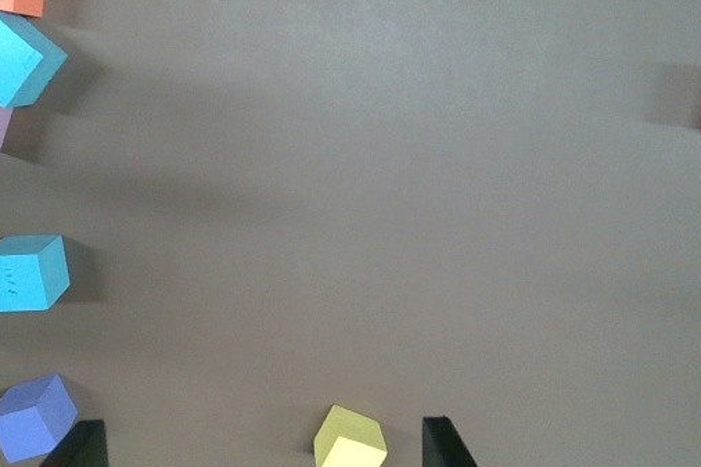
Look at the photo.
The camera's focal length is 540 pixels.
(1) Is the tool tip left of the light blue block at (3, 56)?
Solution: Nope
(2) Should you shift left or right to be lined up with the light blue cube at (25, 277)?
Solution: Left
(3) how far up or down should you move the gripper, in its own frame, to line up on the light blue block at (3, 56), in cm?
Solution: Up: 17.6 cm
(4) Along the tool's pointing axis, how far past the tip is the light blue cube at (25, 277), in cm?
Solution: 35.6 cm
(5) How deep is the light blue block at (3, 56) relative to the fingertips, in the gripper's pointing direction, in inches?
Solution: 12.5 in
